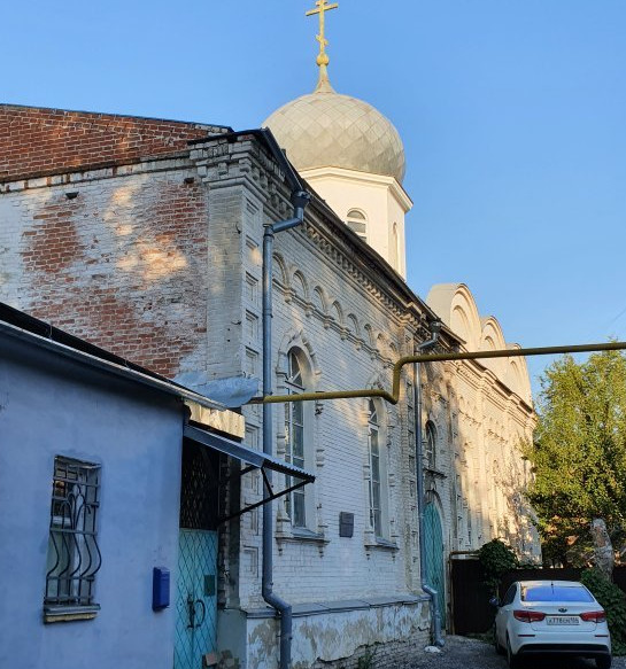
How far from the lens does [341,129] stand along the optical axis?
23957 mm

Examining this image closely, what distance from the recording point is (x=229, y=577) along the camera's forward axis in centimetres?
1078

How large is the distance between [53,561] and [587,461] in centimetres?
1944

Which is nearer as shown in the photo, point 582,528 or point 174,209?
point 174,209

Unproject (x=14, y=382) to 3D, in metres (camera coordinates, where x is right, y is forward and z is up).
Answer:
(-2.15, 6.62, -0.35)

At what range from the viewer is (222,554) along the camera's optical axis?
10.8 meters

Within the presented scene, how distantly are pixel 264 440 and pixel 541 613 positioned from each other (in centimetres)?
533

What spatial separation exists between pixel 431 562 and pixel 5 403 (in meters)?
15.4

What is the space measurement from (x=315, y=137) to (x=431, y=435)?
8.34m

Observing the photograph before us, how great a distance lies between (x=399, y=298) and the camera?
1863 cm

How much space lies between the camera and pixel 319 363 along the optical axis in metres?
14.5

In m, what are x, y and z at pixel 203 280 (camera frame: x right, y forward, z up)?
(-1.40, 11.83, 0.69)

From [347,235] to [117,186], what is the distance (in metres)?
4.31

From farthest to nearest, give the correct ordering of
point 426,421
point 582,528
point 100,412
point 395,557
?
point 582,528
point 426,421
point 395,557
point 100,412

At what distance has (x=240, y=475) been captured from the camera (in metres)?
11.1

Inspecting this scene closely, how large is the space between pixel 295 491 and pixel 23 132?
654 cm

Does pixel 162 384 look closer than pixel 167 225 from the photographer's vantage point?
Yes

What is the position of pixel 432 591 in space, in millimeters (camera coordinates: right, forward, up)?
(2427, 18418, -5226)

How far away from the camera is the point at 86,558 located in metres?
7.41

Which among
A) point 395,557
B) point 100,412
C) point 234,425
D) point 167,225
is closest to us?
point 100,412

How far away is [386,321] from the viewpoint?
60.5ft

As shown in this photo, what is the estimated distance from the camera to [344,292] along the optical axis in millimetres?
16043
